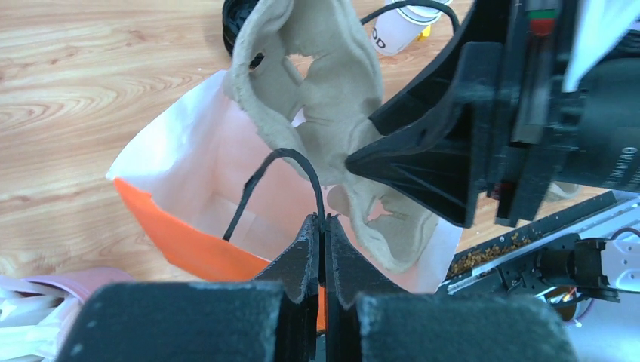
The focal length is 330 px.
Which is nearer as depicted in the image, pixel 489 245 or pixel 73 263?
pixel 73 263

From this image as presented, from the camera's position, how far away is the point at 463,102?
0.096m

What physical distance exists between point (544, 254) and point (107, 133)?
725 mm

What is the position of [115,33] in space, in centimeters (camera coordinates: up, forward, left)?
(22.1, 47.2, 30.7)

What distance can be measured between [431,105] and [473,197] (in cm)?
6.2

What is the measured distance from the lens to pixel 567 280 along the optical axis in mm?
526

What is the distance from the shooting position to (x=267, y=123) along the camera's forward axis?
15.4 centimetres

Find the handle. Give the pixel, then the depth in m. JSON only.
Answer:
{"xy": [281, 153], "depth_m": 0.162}

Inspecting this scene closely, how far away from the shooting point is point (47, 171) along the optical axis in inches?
16.32

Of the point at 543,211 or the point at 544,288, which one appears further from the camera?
the point at 543,211

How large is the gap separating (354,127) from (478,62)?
0.112 metres

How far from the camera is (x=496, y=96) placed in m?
0.091

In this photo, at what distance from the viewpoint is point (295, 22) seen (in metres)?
0.192

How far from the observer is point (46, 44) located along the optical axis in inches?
17.48

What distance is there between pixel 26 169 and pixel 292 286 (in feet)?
1.649

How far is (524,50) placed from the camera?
9.5cm

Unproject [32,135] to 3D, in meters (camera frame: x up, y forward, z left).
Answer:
(0.063, 0.418, 0.380)
